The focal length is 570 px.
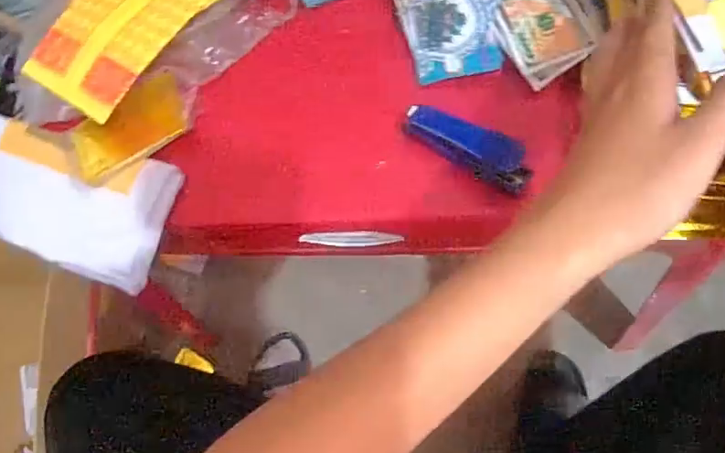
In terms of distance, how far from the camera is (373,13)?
1.389ft

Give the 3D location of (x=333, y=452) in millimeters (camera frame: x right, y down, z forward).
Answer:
(-12, 90, 214)

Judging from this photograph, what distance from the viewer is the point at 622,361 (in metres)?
0.732

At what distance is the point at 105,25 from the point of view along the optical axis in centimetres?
39.8

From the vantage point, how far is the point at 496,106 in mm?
386

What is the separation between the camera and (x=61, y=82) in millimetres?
387

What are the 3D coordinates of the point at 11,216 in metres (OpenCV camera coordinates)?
(-0.303, -0.015, 0.419)

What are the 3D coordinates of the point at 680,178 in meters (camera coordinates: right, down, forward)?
(0.135, -0.023, 0.214)

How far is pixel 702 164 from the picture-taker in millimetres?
213

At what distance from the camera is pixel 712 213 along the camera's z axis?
0.327 meters

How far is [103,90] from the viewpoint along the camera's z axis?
375 millimetres

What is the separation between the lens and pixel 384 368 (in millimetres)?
219
